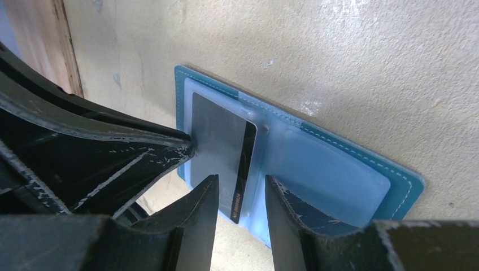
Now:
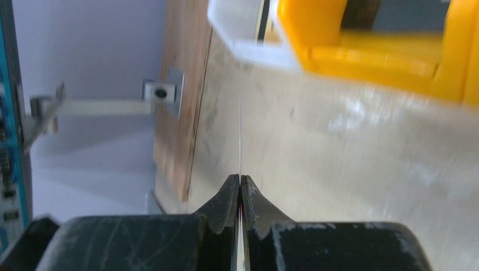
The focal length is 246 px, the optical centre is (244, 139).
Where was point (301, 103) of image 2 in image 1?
out of view
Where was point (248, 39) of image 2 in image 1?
out of view
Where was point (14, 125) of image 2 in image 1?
out of view
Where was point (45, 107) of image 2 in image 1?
out of view
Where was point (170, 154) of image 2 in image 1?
[36, 37]
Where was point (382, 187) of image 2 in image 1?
out of view
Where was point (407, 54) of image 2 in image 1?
out of view
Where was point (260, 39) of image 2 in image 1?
out of view
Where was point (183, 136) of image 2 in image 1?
out of view
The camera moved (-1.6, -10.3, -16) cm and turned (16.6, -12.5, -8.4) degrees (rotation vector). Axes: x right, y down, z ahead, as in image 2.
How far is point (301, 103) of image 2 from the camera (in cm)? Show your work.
Same point in image 1: out of view, so can't triangulate
Estimated depth ≈ 27.4 cm
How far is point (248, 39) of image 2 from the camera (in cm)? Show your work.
Same point in image 1: out of view, so can't triangulate
Estimated depth ≈ 30.7 cm
